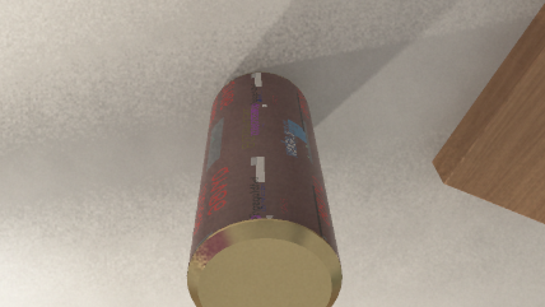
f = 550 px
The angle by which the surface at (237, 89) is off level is 90 deg.
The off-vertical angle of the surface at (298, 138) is 0 deg.
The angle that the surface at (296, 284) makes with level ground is 0 deg.
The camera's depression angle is 60 deg.
